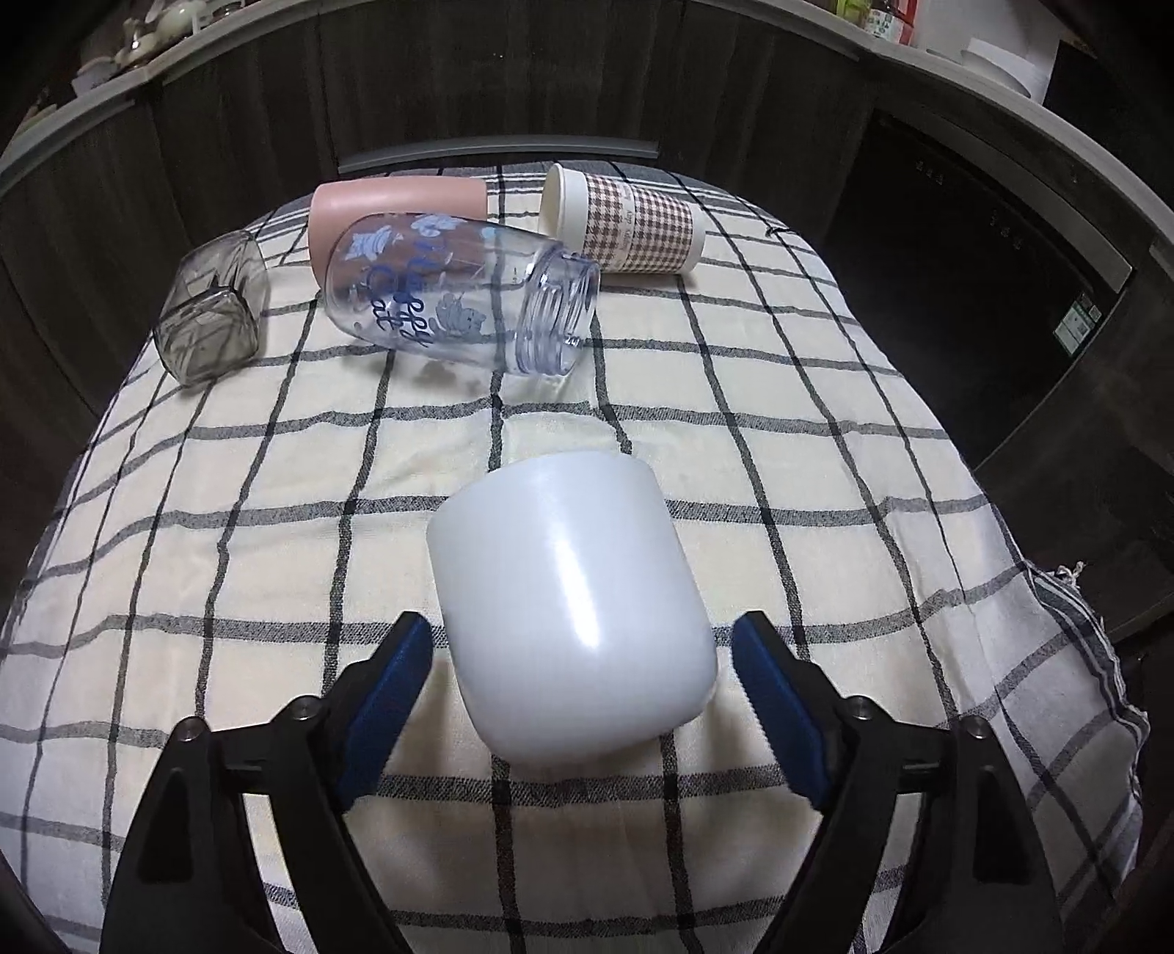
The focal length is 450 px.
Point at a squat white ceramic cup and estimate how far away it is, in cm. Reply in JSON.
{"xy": [580, 637], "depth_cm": 8.8}
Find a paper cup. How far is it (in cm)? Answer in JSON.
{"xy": [625, 227], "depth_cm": 22.2}
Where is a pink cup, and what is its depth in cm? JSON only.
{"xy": [340, 203], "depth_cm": 18.8}
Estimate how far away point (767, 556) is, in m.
0.171
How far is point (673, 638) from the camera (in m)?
0.093
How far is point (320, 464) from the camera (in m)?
0.176
